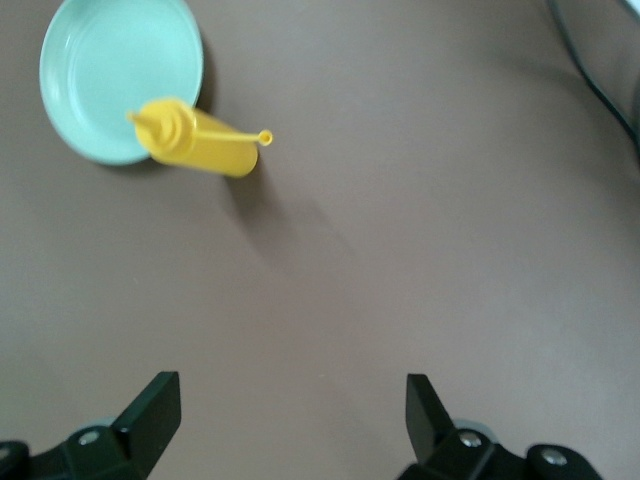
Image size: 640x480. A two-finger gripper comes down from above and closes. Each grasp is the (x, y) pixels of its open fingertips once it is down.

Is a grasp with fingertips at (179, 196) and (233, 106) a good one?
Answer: No

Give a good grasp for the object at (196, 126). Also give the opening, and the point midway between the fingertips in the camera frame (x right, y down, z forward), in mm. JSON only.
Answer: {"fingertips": [[152, 177], [208, 88]], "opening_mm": 82, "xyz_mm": [-111, -84, 299]}

